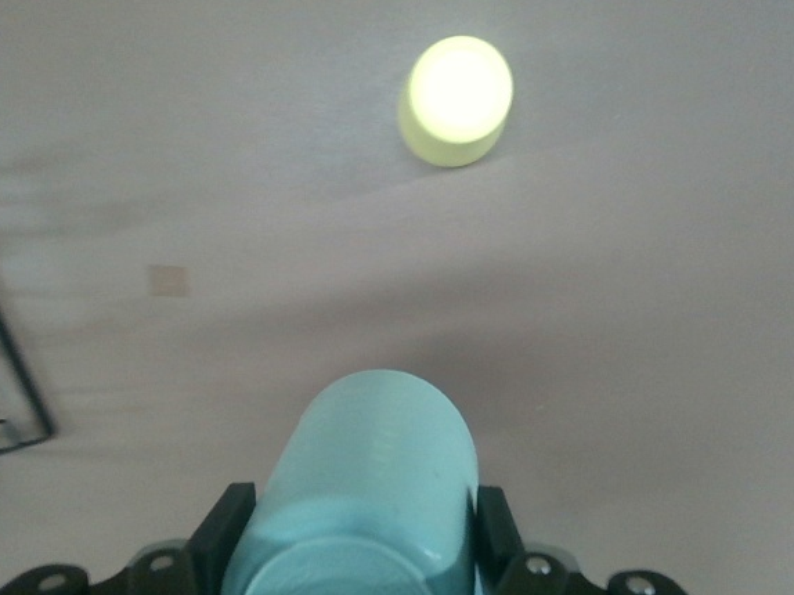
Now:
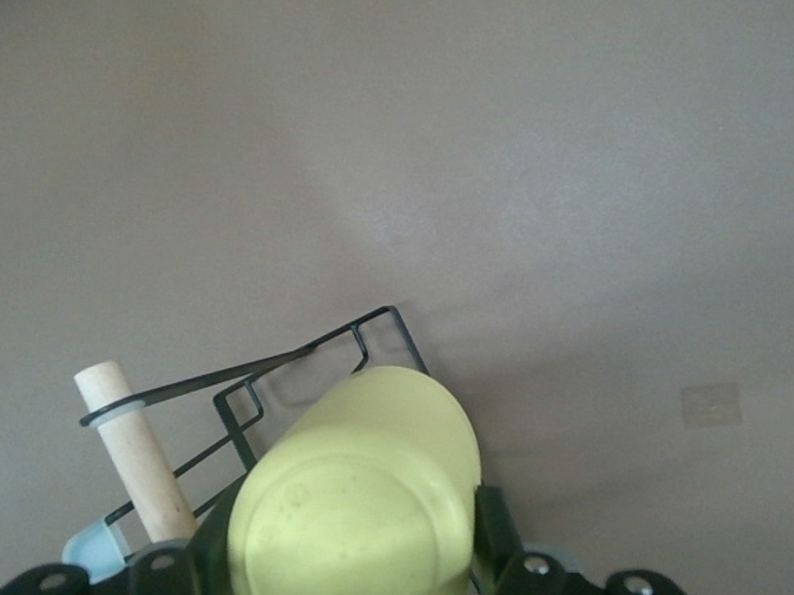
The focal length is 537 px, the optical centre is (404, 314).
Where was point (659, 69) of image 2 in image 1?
[152, 7]
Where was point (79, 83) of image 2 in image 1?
out of view
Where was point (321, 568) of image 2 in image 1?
out of view
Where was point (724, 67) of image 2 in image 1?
[200, 19]
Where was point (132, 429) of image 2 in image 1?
out of view
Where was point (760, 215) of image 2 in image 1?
[213, 145]
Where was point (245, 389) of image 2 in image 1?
out of view
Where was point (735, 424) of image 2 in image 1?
[182, 297]
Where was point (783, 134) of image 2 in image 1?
[236, 86]
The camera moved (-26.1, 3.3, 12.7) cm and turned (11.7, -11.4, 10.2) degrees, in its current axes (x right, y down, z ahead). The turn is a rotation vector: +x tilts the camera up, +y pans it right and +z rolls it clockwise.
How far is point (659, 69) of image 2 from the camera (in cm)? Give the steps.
Same point in image 1: (152, 7)
Lens distortion: small
Without the rotation = (152, 7) rotated by (-11.7, 11.4, -10.2) degrees = (253, 187)
Parallax in x = 253 − 659 = -406 px
Pixels from centre = 253 − 404 = -151 px
Depth = (focal length × move right − pixels from centre × move ahead) ÷ parallax = (537 × (-26.1) − (-151) × 12.7) ÷ (-406) = (-14015.7 − (-1917.7)) ÷ (-406) = -12098 ÷ (-406) = 29.8 cm
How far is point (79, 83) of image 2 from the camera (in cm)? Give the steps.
Same point in image 1: out of view, so can't triangulate
Depth ≈ 35.8 cm
